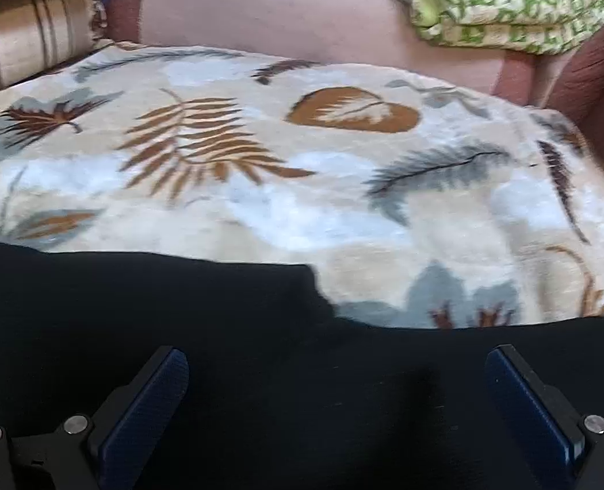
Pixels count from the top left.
Check whether the distance from the camera to the point at column 260, row 312 exceeds 11 centimetres. Answer: Yes
Check whether the distance from the camera to the point at column 518, row 19 exceeds 90 centimetres. Answer: No
Check whether the distance from the camera to the point at column 523, row 118 exceeds 21 centimetres. Answer: Yes
Check whether the distance from the camera to the point at column 505, row 366 exceeds 5.8 centimetres. Answer: Yes
